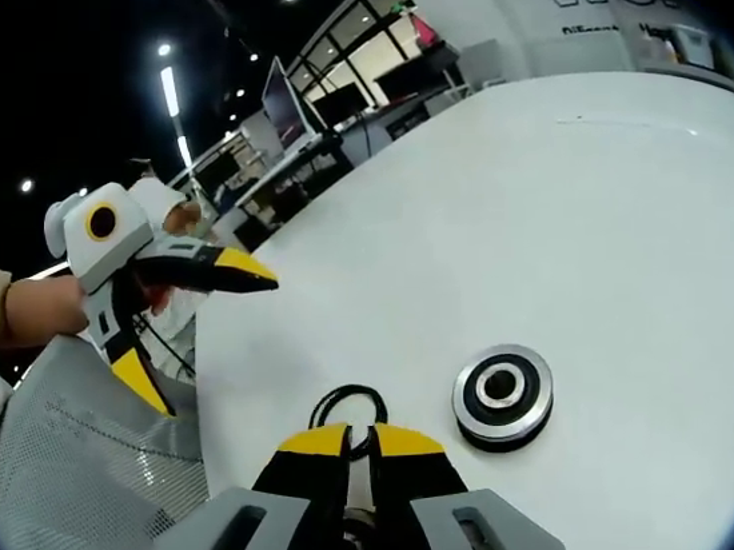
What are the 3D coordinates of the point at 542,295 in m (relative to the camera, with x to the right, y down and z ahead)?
(0.098, 0.011, 0.135)

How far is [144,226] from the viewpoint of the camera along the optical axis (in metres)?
0.171

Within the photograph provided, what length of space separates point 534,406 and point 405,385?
73 mm

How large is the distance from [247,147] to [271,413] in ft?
15.682

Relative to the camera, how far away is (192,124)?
3.192m

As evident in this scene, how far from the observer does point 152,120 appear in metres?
2.370

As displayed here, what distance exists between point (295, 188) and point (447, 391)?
316.0cm

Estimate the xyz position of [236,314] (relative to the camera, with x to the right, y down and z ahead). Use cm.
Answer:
(-17.2, 5.2, 34.3)

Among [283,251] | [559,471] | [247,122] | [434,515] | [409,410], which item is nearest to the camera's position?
[434,515]

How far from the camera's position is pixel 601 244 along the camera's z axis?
0.131 metres

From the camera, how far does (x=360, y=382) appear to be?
0.521 ft

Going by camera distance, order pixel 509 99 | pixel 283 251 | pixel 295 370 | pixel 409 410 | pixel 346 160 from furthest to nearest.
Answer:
pixel 346 160 > pixel 509 99 > pixel 283 251 > pixel 295 370 > pixel 409 410

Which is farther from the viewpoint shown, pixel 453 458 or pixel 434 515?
pixel 453 458

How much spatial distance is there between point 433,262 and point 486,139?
275mm

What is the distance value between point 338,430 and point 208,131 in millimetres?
5039

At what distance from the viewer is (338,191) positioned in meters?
0.526

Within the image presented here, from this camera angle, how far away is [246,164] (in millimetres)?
3798

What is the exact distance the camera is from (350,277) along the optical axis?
256mm

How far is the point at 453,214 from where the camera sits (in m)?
0.247

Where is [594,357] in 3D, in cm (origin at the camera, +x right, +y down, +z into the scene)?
(10.4, 3.6, 9.3)

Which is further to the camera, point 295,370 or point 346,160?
point 346,160

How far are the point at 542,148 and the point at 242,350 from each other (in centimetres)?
40.1

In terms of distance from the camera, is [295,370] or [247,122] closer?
[295,370]
